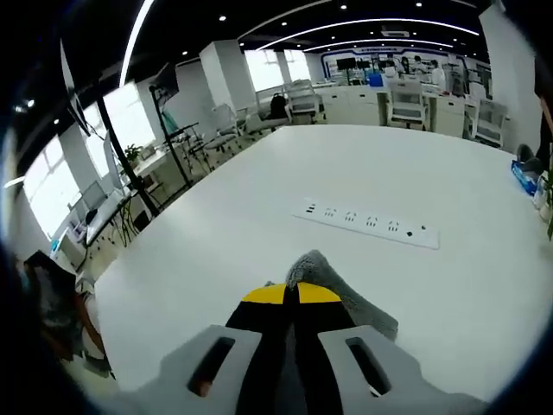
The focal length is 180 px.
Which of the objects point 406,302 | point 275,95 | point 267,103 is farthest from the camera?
point 267,103

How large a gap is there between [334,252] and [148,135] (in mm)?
4628

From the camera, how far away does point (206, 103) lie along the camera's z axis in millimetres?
3910

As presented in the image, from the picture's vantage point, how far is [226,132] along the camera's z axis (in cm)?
281.0

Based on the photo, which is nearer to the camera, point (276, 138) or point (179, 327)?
point (179, 327)

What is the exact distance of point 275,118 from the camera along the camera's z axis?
94.71 inches

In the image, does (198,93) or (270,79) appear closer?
(198,93)

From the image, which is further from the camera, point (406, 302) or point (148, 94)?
point (148, 94)

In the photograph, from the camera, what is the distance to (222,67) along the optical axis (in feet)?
9.90

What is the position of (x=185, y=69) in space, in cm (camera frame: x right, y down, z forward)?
(-256.3, -337.6, 319.6)

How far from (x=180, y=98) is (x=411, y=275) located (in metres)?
4.96

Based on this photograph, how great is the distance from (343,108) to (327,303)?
8.562 ft

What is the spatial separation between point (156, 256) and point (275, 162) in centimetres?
47.4

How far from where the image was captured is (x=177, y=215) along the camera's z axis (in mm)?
500

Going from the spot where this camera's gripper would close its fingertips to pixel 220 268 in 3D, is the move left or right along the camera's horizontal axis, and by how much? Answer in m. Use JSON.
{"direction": "left", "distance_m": 0.132}

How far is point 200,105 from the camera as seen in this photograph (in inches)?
150.53

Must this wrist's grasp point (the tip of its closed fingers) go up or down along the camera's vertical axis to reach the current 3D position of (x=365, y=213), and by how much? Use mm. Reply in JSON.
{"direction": "up", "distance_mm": 32}

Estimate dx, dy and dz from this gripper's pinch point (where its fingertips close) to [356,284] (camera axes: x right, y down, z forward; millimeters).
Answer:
(88, 62, 98)

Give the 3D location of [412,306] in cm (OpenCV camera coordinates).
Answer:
(16.9, 14.0, 17.0)

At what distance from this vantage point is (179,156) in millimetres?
1738

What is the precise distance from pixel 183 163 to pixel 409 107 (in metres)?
2.73

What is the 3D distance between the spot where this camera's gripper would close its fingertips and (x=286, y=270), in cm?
15.9

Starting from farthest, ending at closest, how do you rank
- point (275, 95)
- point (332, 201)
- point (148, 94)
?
point (148, 94) → point (275, 95) → point (332, 201)

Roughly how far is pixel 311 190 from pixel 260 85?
212.09 inches

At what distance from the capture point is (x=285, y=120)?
224.7cm

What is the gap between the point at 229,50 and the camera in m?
2.98

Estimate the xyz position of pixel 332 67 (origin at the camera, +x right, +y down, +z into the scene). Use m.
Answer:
(1.686, -4.919, 5.162)
